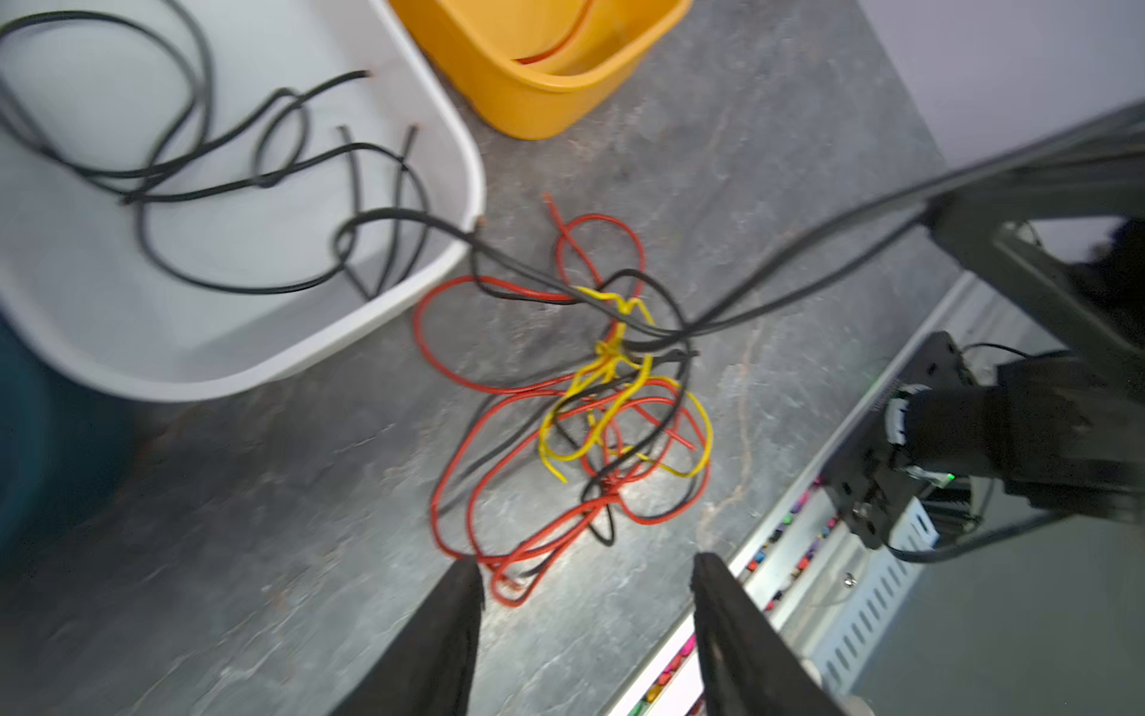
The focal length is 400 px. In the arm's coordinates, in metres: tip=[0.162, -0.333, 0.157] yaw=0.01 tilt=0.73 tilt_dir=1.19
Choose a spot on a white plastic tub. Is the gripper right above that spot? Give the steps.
White plastic tub: at (145, 336)
Where the gripper would land: (492, 499)
Error right in the picture ≈ -0.151 m
Error up in the picture ≈ 0.072 m
Picture right, in the arm's axes = (cos(yaw), sin(yaw)) = (cos(0.01), sin(0.01)) = (1.000, 0.010)
Picture up, in the arm's axes = (-sin(yaw), cos(yaw)) = (-0.010, 1.000)
Move = error right × picture right + error up × picture up = -0.151 × (1.000, 0.010) + 0.072 × (-0.010, 1.000) = (-0.152, 0.070) m
Target = tip + move = (0.162, -0.333) + (-0.152, 0.070) = (0.010, -0.263) m
Distance to move = √((-0.152)² + 0.070²) = 0.167 m
Lined up (within 0.02 m)? 0.167 ≥ 0.02, so no
